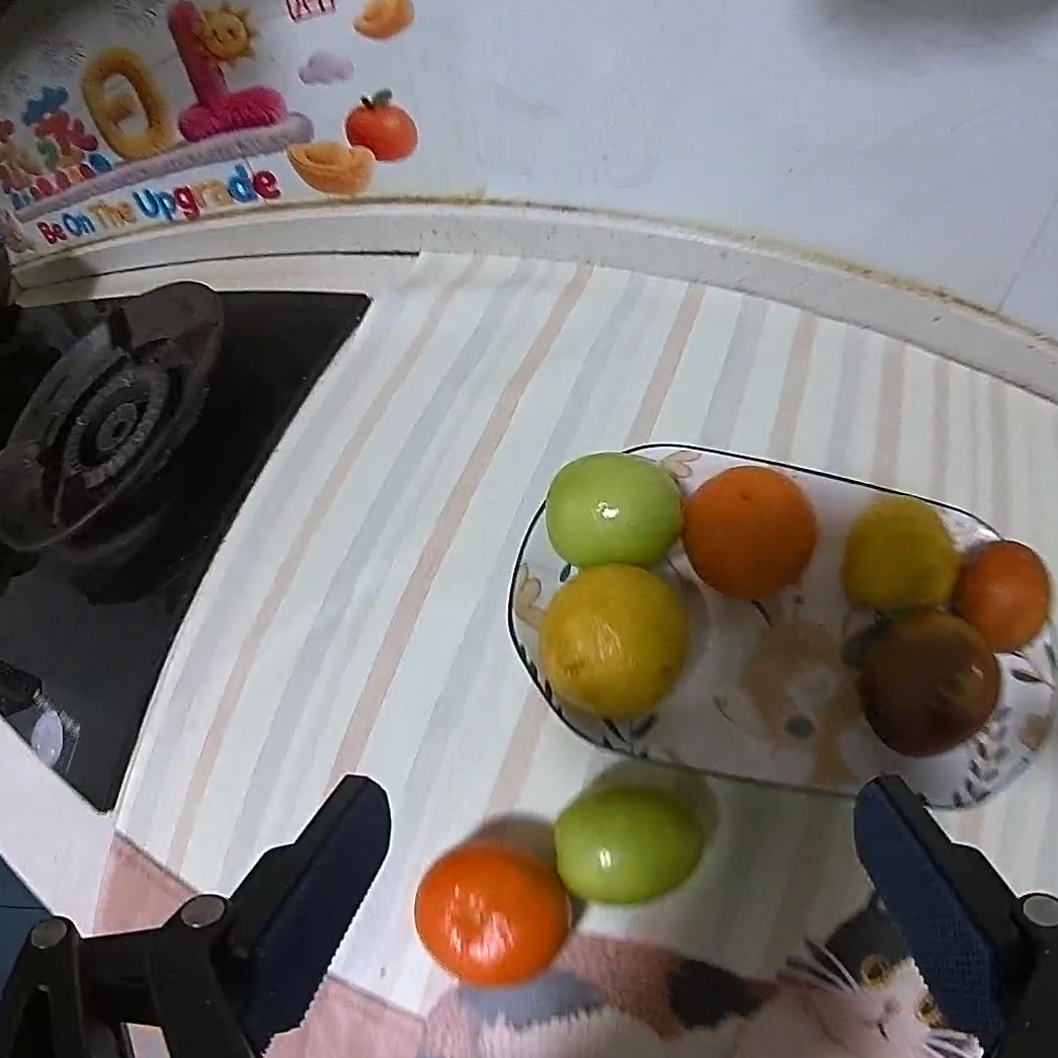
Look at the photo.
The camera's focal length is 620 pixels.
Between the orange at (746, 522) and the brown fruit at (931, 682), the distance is 104 millimetres.
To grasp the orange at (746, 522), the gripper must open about 61 millimetres.
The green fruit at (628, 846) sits 220 millimetres from the camera.
